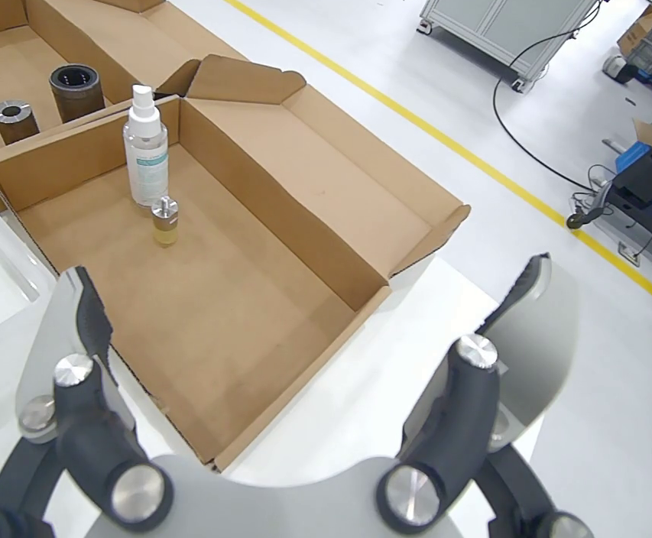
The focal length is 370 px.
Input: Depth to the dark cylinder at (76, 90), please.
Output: 35.4 centimetres
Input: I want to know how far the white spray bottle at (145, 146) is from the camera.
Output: 32.1 centimetres
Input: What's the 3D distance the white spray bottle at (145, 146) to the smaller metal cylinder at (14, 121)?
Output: 15.8 centimetres
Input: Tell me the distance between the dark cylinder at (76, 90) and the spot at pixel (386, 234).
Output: 37.9 centimetres
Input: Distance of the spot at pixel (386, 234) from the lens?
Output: 43.4 centimetres
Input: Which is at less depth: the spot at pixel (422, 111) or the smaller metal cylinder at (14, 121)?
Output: the smaller metal cylinder at (14, 121)
